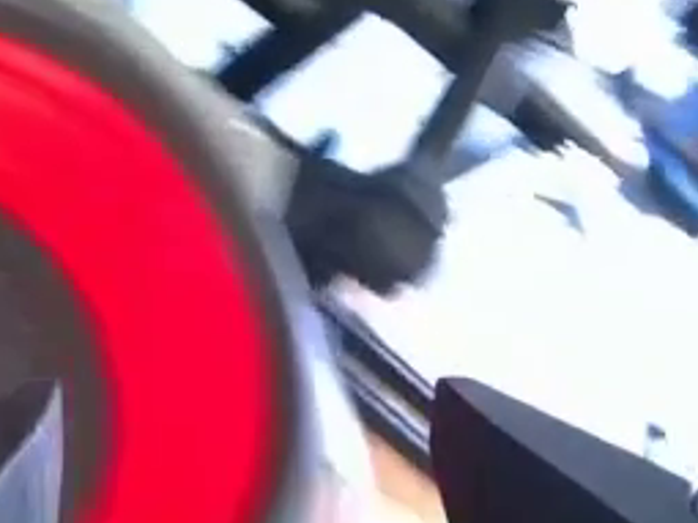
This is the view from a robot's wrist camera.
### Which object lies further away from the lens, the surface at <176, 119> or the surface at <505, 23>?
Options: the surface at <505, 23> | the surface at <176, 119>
the surface at <505, 23>

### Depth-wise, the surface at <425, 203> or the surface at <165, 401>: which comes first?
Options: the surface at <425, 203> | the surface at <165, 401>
the surface at <165, 401>

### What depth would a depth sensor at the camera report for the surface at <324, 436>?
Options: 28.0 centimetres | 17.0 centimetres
28.0 centimetres

